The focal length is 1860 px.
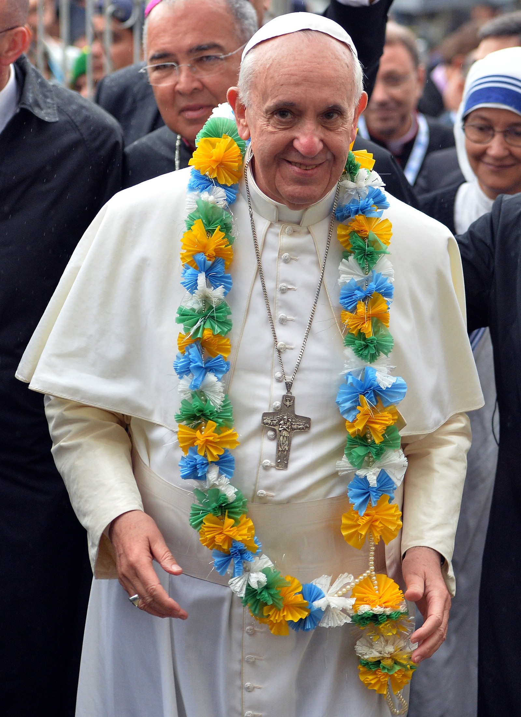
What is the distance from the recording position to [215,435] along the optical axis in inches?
195

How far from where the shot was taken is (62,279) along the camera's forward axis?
5582 millimetres

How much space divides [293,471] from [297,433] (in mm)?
109

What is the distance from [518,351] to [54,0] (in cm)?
1019

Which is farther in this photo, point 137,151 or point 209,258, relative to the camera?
point 137,151

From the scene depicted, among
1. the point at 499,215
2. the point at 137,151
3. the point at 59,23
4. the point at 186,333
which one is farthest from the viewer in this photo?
the point at 59,23

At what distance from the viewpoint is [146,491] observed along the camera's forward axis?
5457 millimetres

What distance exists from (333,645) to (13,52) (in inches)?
99.8

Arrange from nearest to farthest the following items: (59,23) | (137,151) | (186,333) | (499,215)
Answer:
(186,333) → (499,215) → (137,151) → (59,23)

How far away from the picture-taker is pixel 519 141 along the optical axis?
7625mm

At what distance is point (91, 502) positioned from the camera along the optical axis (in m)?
5.21

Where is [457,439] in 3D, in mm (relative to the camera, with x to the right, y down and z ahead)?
(596, 244, 5613)

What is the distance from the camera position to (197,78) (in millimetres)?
7055

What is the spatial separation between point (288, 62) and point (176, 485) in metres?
1.29

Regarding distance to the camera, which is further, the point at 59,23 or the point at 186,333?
the point at 59,23

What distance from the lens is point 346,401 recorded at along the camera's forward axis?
5.09 m

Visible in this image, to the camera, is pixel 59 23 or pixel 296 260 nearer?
pixel 296 260

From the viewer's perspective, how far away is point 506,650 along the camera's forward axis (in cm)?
610

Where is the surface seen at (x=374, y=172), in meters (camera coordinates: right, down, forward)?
(0.33, -0.55, 5.46)

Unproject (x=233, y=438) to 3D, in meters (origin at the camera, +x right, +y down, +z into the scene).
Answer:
(-0.07, 0.22, 5.02)

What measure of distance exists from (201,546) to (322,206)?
3.43 ft

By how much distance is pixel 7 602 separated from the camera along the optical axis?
21.9ft

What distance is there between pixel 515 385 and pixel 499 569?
0.63 m
